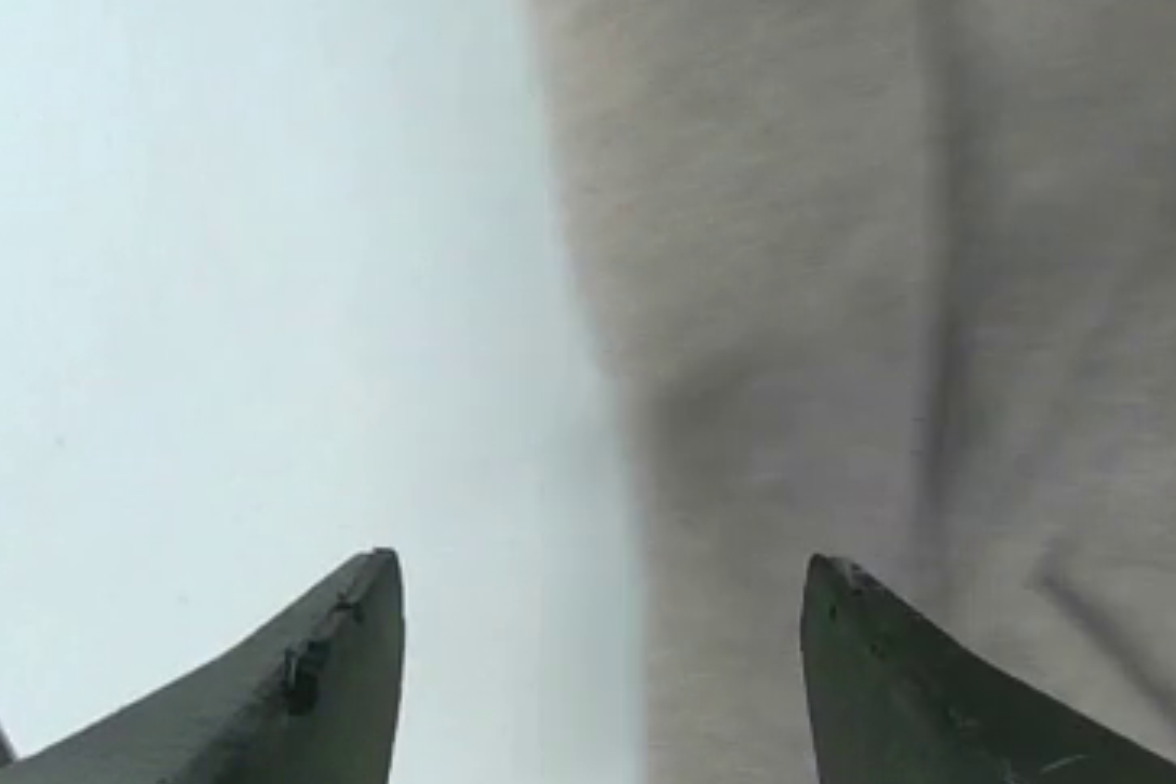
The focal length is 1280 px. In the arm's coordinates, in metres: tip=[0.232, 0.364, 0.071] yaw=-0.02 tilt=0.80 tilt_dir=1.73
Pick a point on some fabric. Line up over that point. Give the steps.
Fabric: at (1125, 260)
Spot straight below the gripper: (672, 489)
Offset right in the image ≈ 0.070 m
Offset up in the image ≈ 0.037 m
Image right, in the arm's axes = (cos(yaw), sin(yaw)) = (cos(-0.02), sin(-0.02)) = (1.000, -0.020)
Image up, in the arm's axes = (-sin(yaw), cos(yaw)) = (0.020, 1.000)
Move = offset right * image right + offset up * image up = 0.070 * (1.000, -0.020) + 0.037 * (0.020, 1.000) = (0.071, 0.036) m
Target = tip + move = (0.232, 0.364) + (0.071, 0.036) = (0.303, 0.400) m
Distance to move = sqrt(0.071^2 + 0.036^2) = 0.080 m
Lined up before the move (within 0.02 m)? 0.080 >= 0.02, so no
